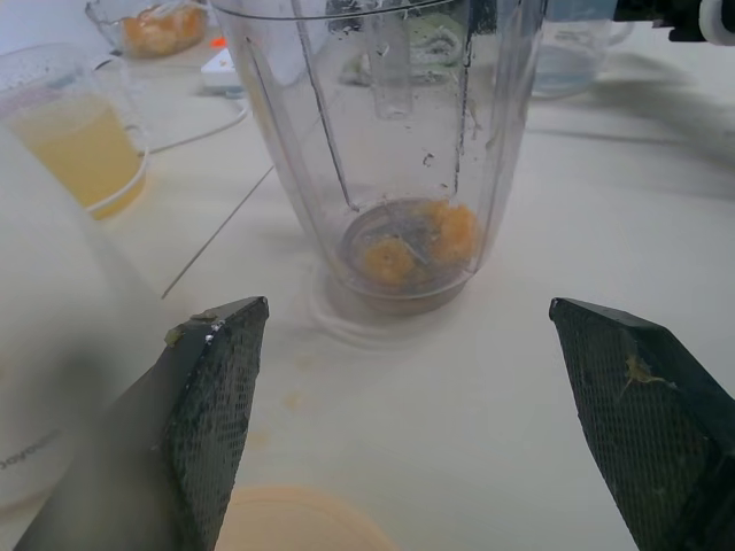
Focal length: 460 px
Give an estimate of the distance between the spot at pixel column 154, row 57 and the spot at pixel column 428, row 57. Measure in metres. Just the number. 0.599
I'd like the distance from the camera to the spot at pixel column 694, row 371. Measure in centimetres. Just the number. 6.6
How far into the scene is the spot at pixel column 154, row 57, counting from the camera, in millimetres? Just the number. 604
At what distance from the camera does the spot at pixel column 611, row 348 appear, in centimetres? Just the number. 7.7
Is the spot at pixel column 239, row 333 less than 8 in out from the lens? Yes.
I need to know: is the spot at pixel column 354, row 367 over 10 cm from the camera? Yes.
